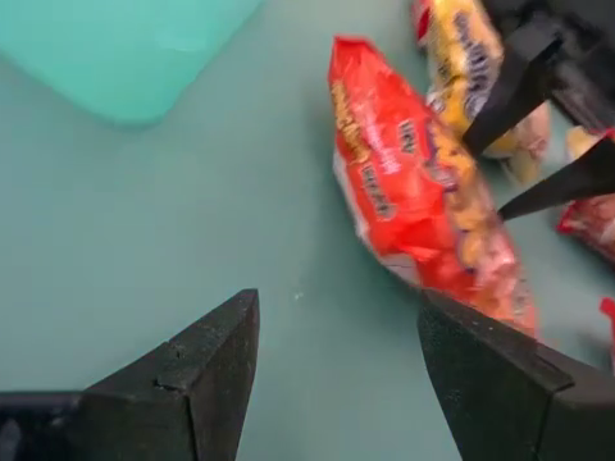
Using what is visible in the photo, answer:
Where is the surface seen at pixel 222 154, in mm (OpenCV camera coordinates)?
(-35, -31, 170)

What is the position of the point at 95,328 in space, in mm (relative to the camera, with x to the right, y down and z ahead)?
(-58, 27, 112)

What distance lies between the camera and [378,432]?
0.484ft

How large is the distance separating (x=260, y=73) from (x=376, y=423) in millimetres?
169

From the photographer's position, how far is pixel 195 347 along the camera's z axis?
0.236 ft

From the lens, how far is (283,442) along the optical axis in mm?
126

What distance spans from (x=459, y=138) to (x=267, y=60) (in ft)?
0.442

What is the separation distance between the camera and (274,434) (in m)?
0.126

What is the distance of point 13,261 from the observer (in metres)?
0.109

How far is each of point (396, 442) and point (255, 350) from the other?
0.083m

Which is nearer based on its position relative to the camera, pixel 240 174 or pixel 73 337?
pixel 73 337

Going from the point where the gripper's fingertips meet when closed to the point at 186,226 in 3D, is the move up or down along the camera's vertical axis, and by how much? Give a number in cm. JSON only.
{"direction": "up", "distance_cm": 2.2}

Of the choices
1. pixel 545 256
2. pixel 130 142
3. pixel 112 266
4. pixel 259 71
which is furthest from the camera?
pixel 545 256

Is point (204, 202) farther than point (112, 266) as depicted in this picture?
Yes

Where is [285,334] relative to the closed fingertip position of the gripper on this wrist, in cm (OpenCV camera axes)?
(-1.7, 1.7, 3.6)

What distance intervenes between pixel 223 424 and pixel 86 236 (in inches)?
3.03

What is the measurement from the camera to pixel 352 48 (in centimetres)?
19.0

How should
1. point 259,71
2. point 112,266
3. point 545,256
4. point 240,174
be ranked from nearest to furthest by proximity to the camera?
point 112,266
point 240,174
point 259,71
point 545,256

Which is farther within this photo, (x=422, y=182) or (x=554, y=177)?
(x=554, y=177)

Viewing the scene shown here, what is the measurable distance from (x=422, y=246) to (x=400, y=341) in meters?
0.046

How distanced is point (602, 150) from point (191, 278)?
207 mm

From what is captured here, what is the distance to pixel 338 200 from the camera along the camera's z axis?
197 millimetres

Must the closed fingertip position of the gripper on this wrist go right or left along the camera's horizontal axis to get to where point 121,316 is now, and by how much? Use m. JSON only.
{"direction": "left", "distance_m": 0.062}

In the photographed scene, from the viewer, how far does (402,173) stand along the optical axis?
0.162m

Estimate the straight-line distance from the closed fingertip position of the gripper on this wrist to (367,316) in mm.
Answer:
66

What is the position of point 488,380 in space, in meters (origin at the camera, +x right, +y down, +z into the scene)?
(0.032, 0.027, 0.073)

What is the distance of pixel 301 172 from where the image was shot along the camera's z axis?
19.2 centimetres
